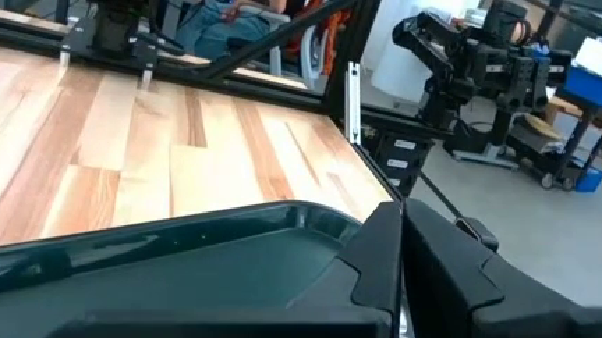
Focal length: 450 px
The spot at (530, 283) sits 6.3 centimetres from the camera.
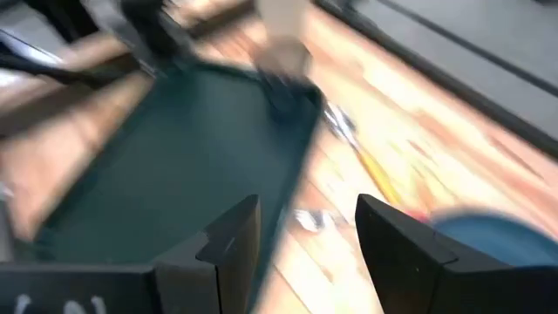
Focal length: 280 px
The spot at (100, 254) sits 39.9 centimetres from the camera.
